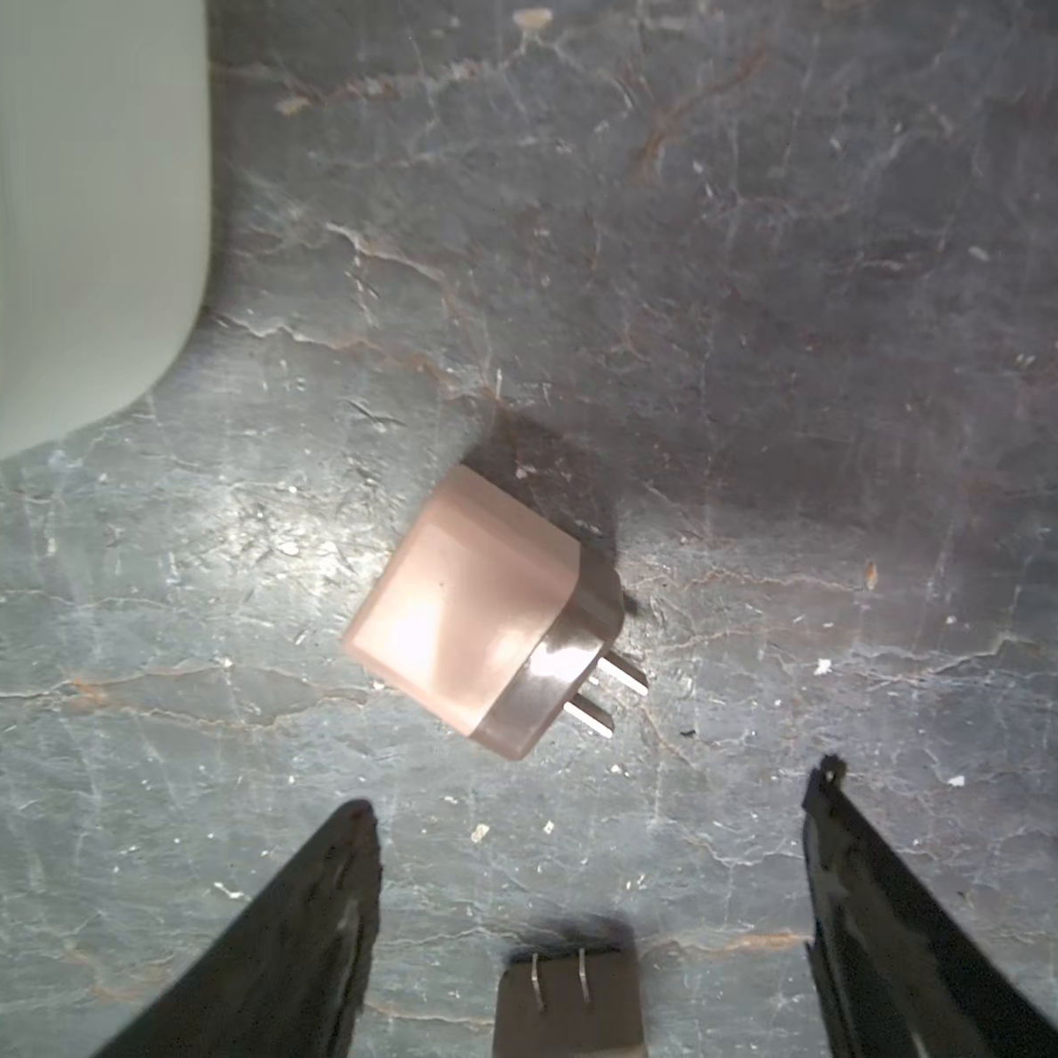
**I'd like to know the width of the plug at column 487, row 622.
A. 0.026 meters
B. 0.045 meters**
B

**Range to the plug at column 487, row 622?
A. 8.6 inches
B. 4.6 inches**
B

